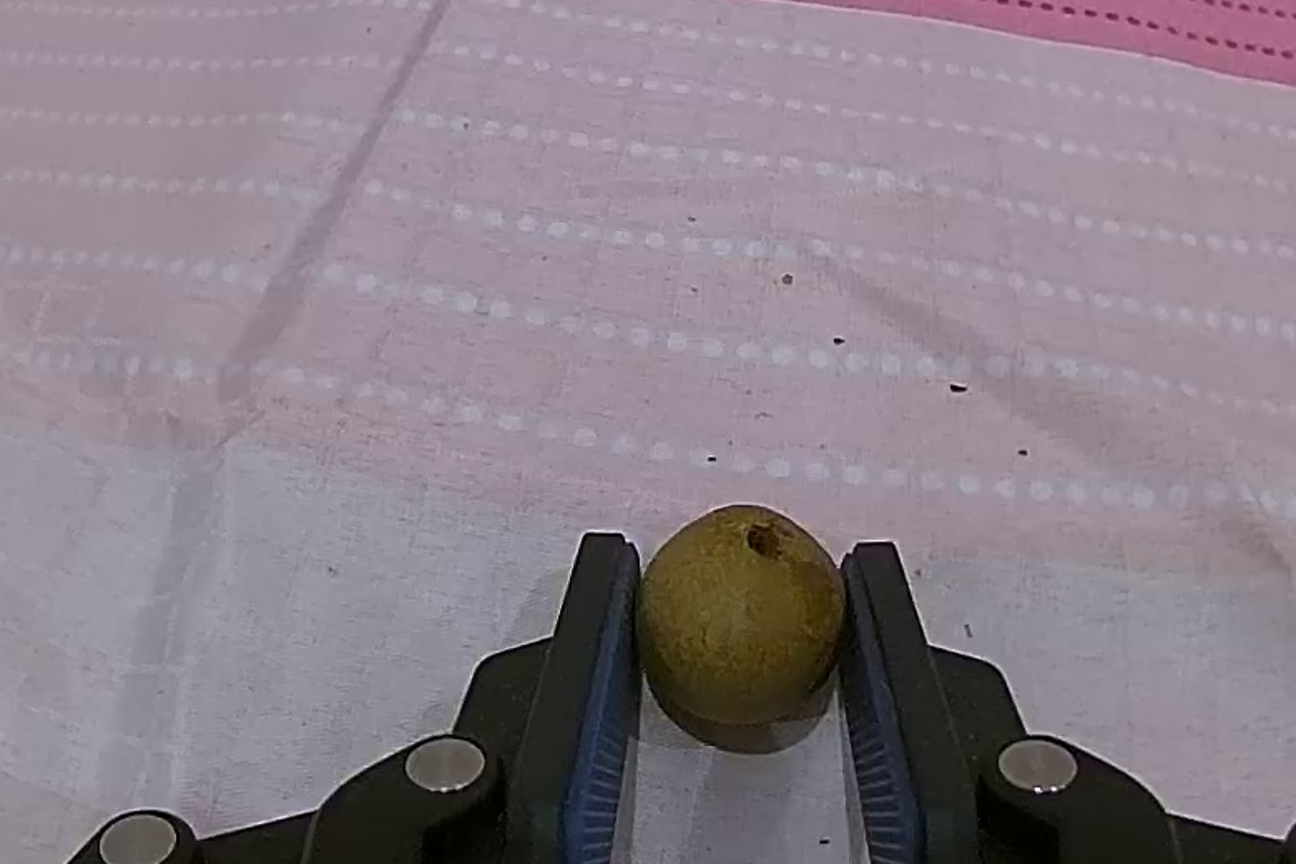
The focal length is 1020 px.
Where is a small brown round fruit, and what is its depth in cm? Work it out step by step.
Location: (735, 592)
Opposite edges: (740, 505), (740, 723)
Apparent size = 723 - 505 = 218 px
Real size ≈ 2.5 cm
Depth = focal length * real size / apparent size = 1020 * 2.5 / 218 = 11.7 cm
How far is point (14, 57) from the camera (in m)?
0.19
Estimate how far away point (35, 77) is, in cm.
18.8
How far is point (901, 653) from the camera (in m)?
0.10
